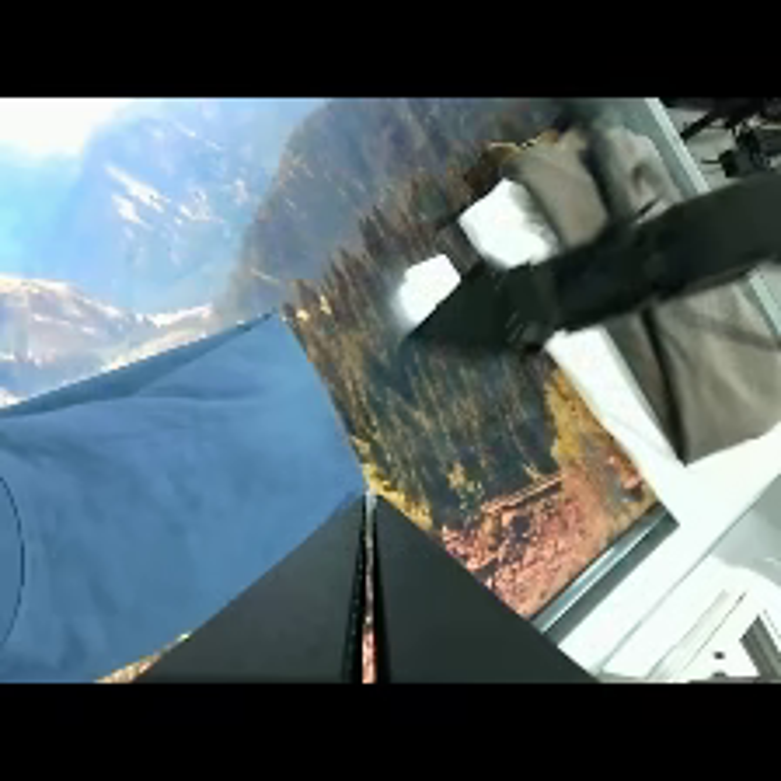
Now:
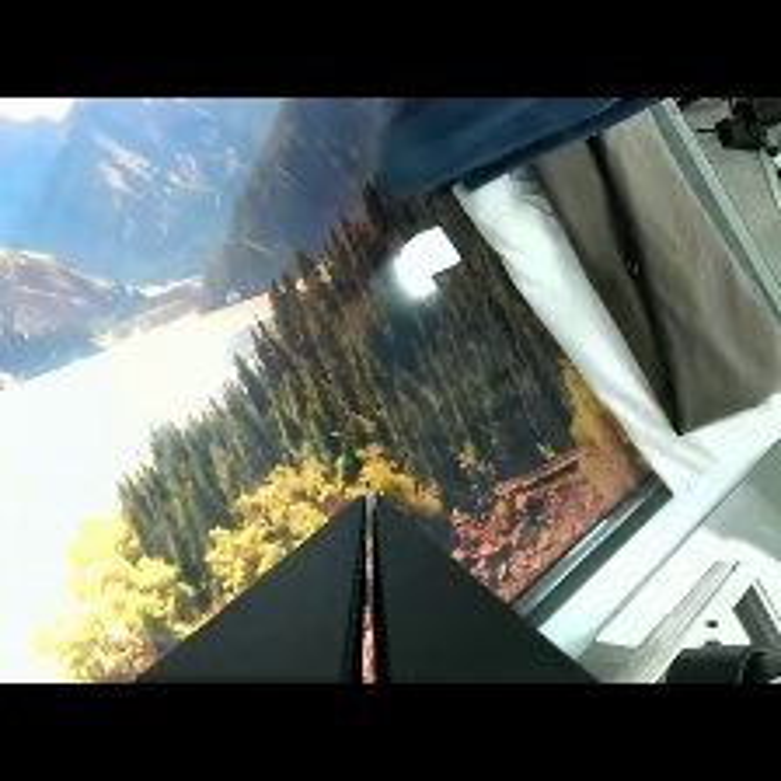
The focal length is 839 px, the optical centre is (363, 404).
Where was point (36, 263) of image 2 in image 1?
[49, 291]
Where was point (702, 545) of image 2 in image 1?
[709, 574]
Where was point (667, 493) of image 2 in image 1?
[673, 522]
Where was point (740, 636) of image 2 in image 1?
[748, 667]
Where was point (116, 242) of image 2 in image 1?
[127, 271]
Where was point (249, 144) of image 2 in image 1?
[258, 177]
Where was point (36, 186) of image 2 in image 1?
[50, 217]
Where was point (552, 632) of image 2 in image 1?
hidden
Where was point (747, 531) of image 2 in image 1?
[755, 561]
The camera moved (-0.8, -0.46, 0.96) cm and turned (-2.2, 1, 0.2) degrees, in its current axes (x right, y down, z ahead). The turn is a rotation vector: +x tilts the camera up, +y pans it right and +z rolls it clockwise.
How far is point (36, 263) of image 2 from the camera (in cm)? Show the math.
In image 1: (49, 291)
Lens distortion: small
Without the rotation = (49, 291) rotated by (2.2, -1, -0.2) degrees = (30, 258)
Disparity in x = 30 - 36 = -6 px, too small to triangulate
Depth ≈ 54.1 cm
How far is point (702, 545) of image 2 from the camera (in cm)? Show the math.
In image 1: (709, 574)
Lens distortion: small
Without the rotation = (709, 574) rotated by (2.2, -1, -0.2) degrees = (690, 538)
Disparity in x = 690 - 702 = -12 px
Pixels from centre = 690 - 363 = 327 px
Depth = (focal length × move right - pixels from centre × move ahead) / disparity = (839 × (-0.8) - 327 × 0.96) / (-12) = (-671.2 - 313.92) / (-12) = -985.12 / (-12) = 82.1 cm
